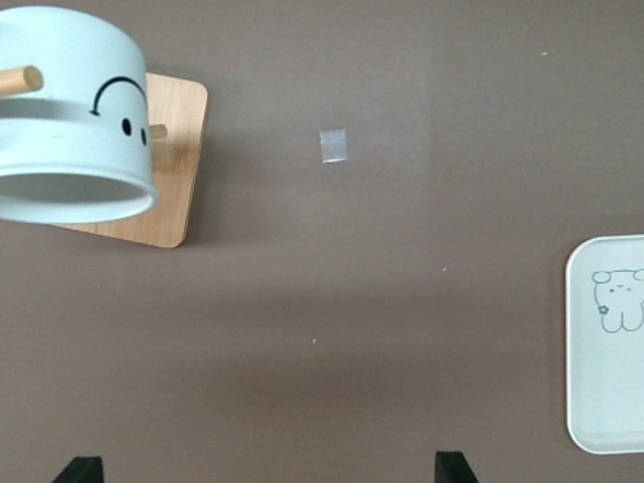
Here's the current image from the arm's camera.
the cup at (60, 119) to the spot at pixel (60, 214) straight line	4 in
the spot at pixel (60, 214) depth (from camera)	13 in
est. distance the spot at pixel (264, 396) to the spot at pixel (188, 339)	4 in
the cup at (60, 119) observed depth	10 in
